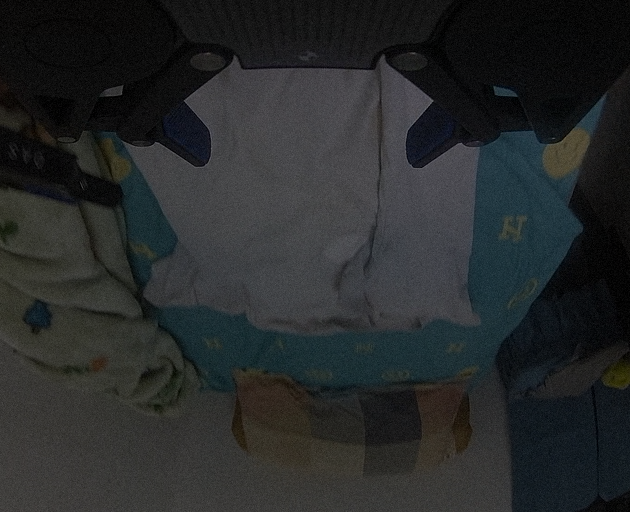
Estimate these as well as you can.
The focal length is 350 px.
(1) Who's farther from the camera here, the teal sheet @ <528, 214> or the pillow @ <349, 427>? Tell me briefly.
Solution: The more distant is the pillow.
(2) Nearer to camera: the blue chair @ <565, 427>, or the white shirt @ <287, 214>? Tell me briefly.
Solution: Looks like the white shirt.
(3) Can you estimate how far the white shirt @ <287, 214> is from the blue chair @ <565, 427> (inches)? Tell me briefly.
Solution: ~49.3 inches
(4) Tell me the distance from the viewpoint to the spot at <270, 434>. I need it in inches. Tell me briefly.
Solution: Somewhere near 39.7 inches.
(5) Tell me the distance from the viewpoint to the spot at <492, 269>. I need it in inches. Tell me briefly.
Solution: 19.3 inches from the camera.
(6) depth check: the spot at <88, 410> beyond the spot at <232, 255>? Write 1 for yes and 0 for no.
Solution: 1
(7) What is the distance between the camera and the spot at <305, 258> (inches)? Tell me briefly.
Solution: 19.1 inches from the camera.
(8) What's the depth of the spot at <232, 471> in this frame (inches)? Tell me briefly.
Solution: The camera is 44.2 inches from the spot at <232, 471>.
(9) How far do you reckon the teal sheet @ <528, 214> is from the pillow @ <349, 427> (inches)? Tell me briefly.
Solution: Estimated: 31.4 inches.
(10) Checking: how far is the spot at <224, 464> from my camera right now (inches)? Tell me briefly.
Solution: That's 45.0 inches.
